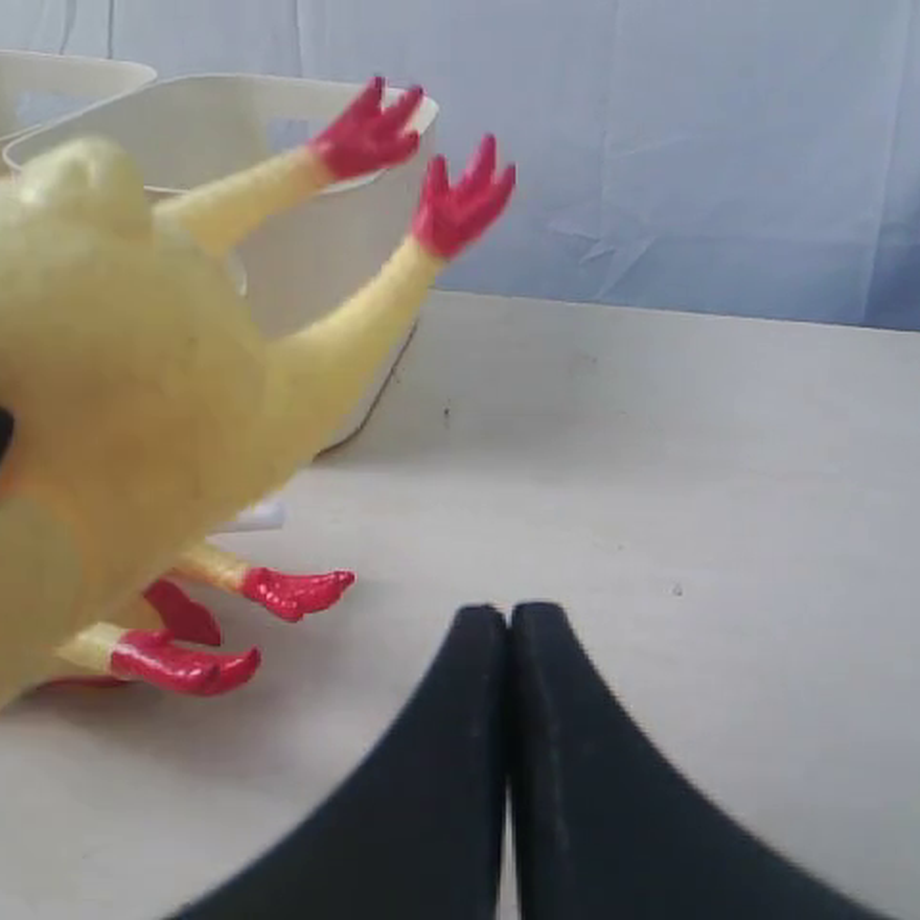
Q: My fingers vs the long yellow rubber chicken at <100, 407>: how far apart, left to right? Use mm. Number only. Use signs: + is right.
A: -74
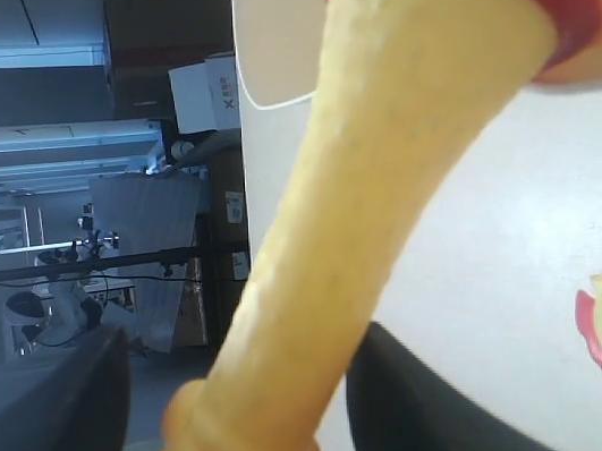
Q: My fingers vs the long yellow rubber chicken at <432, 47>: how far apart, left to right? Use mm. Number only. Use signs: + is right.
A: +33
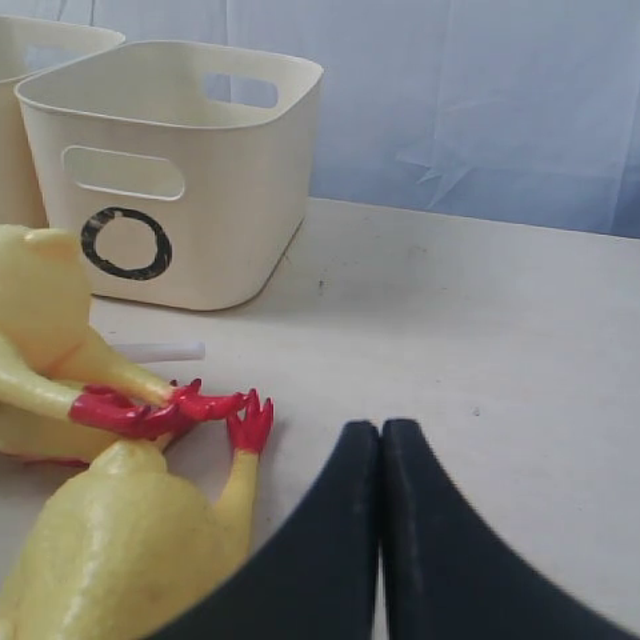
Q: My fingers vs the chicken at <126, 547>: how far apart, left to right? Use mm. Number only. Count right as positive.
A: -87
